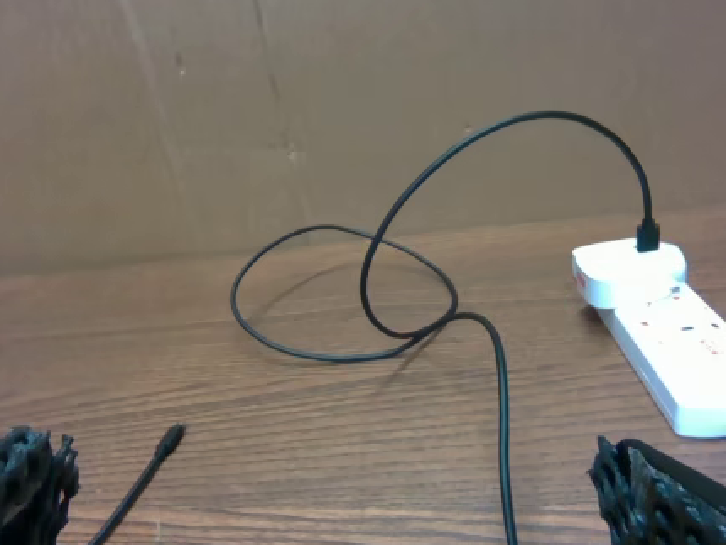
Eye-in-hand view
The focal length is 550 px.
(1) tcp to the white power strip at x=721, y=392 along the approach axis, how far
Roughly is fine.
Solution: Around 7 inches to go.
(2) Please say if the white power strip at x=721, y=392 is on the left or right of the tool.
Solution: Right for the white power strip at x=721, y=392.
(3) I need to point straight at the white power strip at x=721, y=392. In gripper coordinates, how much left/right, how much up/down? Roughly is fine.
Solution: Shift 8 inches to the right and 5 inches down.
